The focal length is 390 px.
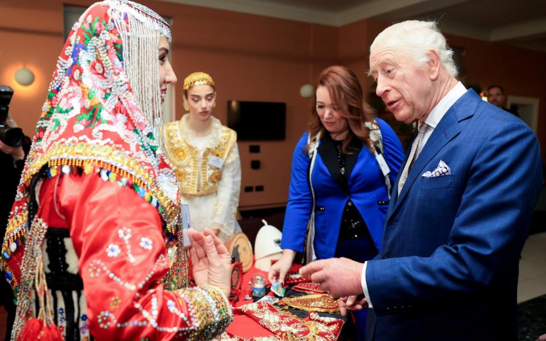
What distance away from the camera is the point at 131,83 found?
104 cm

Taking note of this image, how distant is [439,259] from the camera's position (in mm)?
1021

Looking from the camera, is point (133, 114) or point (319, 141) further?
point (319, 141)

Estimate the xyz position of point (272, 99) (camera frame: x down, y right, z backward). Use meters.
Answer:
(-1.20, -0.01, -6.55)

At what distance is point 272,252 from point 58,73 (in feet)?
4.58

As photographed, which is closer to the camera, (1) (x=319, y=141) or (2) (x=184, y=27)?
(1) (x=319, y=141)

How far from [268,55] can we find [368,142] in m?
4.70

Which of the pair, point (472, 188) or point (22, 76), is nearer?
point (472, 188)

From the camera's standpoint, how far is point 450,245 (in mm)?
1050

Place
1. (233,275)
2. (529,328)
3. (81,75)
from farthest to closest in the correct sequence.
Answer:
(529,328), (233,275), (81,75)

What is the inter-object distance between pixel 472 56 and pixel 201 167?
6722mm

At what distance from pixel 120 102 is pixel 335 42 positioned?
6657mm

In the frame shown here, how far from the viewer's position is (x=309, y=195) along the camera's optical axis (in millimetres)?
2191

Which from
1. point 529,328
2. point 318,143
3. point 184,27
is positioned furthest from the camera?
point 184,27

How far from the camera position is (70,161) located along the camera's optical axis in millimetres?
851

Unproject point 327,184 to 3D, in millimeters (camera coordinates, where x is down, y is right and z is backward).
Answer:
(75, 292, -2098)

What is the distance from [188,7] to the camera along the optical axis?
18.7ft

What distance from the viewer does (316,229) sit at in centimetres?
216

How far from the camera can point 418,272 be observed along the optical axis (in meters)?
1.03

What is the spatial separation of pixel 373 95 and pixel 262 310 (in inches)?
217

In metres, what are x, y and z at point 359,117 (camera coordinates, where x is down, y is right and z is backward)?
(-0.29, 0.47, -2.14)

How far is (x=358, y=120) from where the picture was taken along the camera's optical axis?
216 cm

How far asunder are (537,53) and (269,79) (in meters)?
6.39
